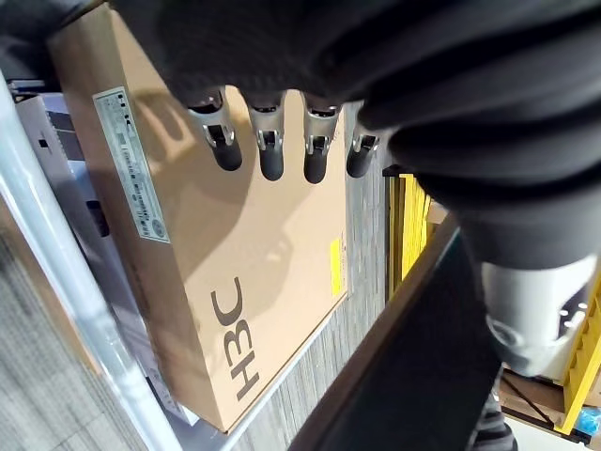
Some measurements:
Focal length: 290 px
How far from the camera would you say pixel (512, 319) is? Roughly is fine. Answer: Around 8 centimetres.
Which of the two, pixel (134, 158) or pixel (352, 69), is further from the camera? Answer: Looks like pixel (134, 158).
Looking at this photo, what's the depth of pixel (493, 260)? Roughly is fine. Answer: The camera is 7 centimetres from pixel (493, 260).
